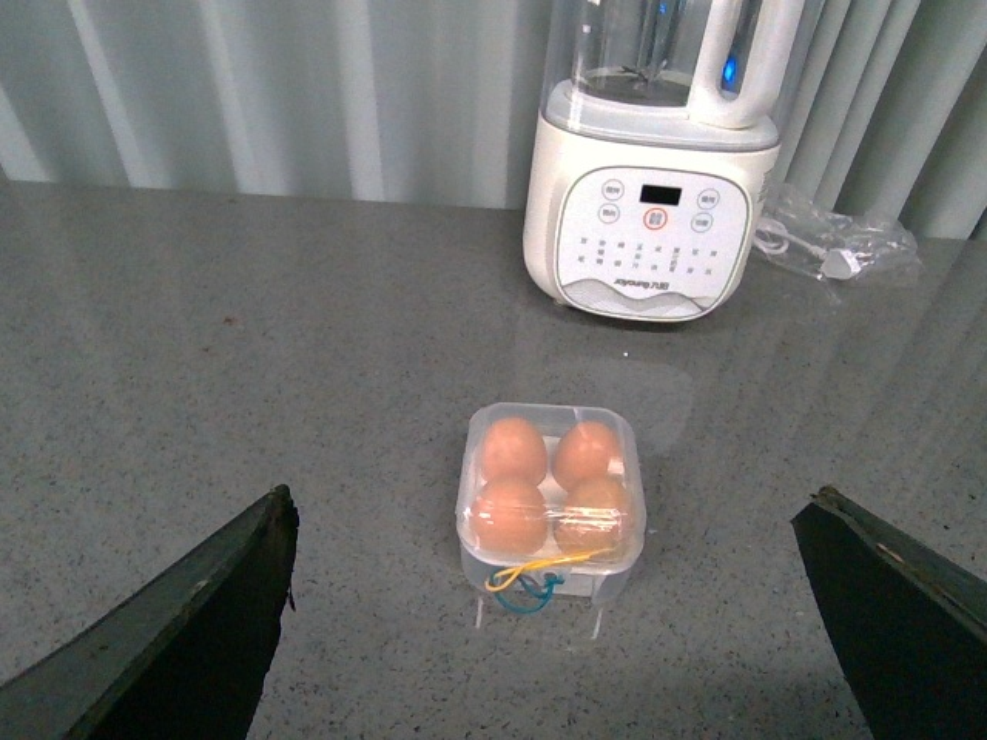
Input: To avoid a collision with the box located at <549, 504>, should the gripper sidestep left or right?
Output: left
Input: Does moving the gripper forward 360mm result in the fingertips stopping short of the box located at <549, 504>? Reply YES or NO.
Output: NO
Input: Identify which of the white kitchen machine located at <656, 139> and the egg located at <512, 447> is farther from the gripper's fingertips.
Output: the white kitchen machine
